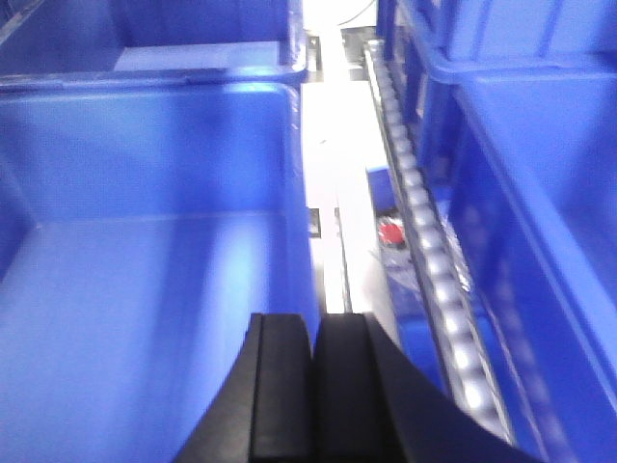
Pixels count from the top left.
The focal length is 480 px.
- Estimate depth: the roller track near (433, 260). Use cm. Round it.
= 50
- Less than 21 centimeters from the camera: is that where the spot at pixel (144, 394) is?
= No
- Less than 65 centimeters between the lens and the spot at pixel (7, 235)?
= Yes
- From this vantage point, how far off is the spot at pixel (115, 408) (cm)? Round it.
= 38
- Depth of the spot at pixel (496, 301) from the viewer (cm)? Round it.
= 43
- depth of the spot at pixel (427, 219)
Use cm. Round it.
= 55
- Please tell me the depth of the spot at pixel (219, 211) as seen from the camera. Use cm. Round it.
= 54
